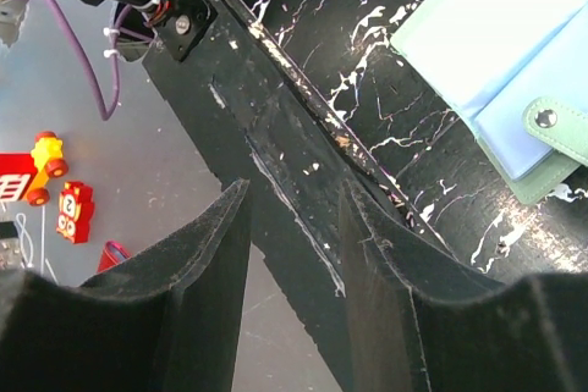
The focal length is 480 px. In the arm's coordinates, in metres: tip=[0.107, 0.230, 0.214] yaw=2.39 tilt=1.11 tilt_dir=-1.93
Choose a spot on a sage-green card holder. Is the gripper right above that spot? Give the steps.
Sage-green card holder: at (544, 67)
Going straight down, the gripper lands at: (486, 187)
Offset right in the picture: about 0.041 m
Offset up in the picture: about 0.069 m
Picture right, in the arm's axes = (cos(yaw), sin(yaw)) = (cos(2.39), sin(2.39)) = (-0.731, 0.683)
Picture up, in the arm's axes = (-sin(yaw), cos(yaw)) = (-0.683, -0.731)
Move = offset right * picture right + offset up * picture up = 0.041 * (-0.731, 0.683) + 0.069 * (-0.683, -0.731) = (-0.077, -0.022) m
Target = tip + move = (0.107, 0.230) + (-0.077, -0.022) = (0.030, 0.208) m
Distance to move = sqrt((-0.077)^2 + (-0.022)^2) = 0.080 m
Lined up (within 0.02 m)? 0.080 >= 0.02, so no
